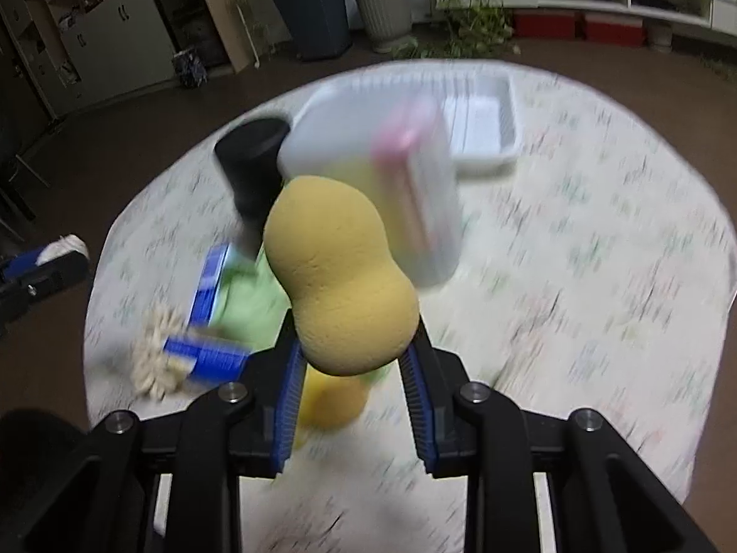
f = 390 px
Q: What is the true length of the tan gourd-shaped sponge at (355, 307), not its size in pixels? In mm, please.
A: 56 millimeters
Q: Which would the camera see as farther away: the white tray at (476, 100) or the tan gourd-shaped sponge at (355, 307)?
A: The white tray
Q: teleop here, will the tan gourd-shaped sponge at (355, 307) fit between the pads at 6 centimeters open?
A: Yep
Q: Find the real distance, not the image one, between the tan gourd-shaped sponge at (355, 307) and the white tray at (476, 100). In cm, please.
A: 44.3 centimeters
